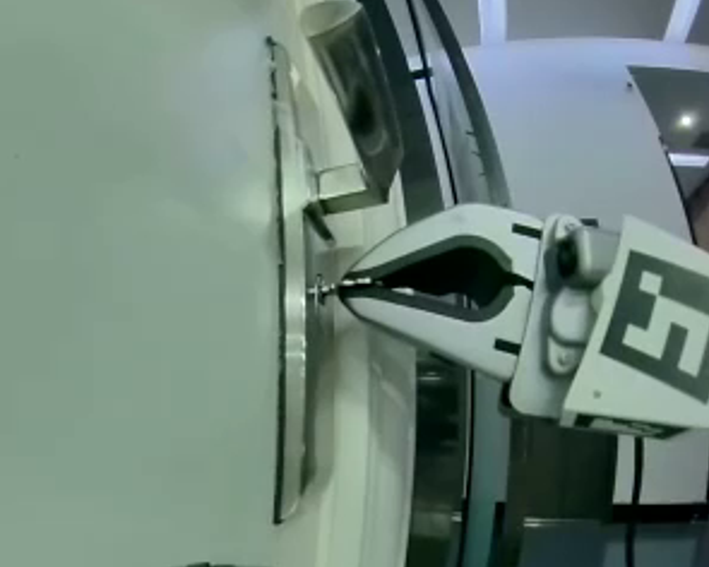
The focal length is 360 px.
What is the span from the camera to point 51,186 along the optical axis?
2.90 inches

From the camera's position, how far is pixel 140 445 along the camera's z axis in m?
0.086

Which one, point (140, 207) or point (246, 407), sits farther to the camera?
point (246, 407)

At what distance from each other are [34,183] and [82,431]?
67 millimetres

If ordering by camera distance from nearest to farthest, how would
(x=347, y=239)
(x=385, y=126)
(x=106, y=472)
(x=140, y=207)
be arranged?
(x=106, y=472)
(x=140, y=207)
(x=385, y=126)
(x=347, y=239)

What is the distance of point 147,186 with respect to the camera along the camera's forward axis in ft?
0.358

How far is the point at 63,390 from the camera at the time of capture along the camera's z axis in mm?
66

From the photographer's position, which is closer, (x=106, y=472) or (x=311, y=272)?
(x=106, y=472)

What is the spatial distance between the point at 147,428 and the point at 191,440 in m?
0.023

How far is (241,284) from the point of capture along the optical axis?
159 mm

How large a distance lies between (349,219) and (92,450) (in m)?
0.260

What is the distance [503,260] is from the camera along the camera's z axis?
211mm

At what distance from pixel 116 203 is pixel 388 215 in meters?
0.289

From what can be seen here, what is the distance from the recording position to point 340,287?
22.8cm

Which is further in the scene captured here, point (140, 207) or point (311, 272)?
point (311, 272)

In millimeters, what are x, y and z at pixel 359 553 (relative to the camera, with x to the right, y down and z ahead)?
(18, 189, 223)

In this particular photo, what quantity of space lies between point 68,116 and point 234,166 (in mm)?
92

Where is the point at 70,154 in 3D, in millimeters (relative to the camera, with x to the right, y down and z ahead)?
(-73, -41, 81)

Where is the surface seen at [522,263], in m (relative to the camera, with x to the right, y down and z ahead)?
(0.090, -0.013, 0.209)

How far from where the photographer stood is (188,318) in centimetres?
11.8

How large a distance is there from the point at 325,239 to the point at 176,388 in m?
0.169

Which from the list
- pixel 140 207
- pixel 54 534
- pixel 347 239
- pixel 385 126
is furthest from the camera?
pixel 347 239

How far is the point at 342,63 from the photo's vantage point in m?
0.153
